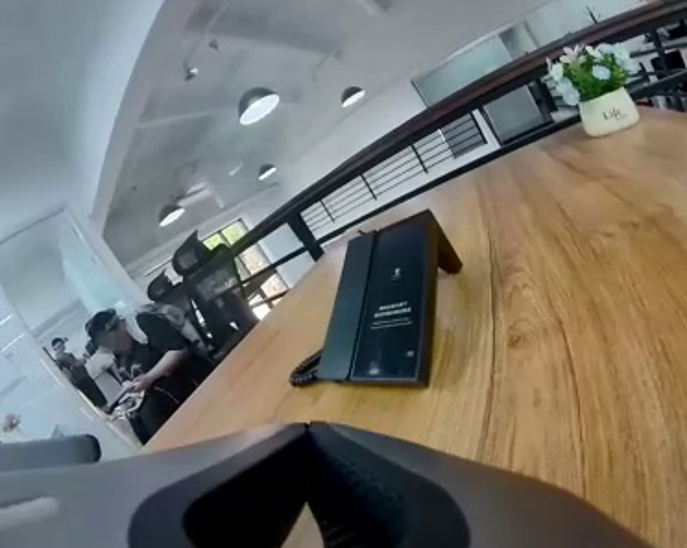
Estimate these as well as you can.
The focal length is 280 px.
**Question:** Relative to the camera, is the spot at pixel (x=553, y=248) nearer than the spot at pixel (x=529, y=401)? Yes or no?
**Answer:** no

**Question:** Please tell me whether the spot at pixel (x=462, y=63) or the spot at pixel (x=60, y=187) is farther from the camera.
**Answer:** the spot at pixel (x=462, y=63)

**Question:** Could you estimate how far the spot at pixel (x=407, y=375) is from the camera (millimeters)?
**Answer:** 225 mm

**Question:** Which is the more faraway one, the spot at pixel (x=525, y=74) or the spot at pixel (x=91, y=174)?
**Answer:** the spot at pixel (x=91, y=174)

**Question:** What is the distance between the spot at pixel (x=529, y=401) and the spot at pixel (x=462, y=63), measured point to point (millimeters)?
**Answer:** 7454 mm

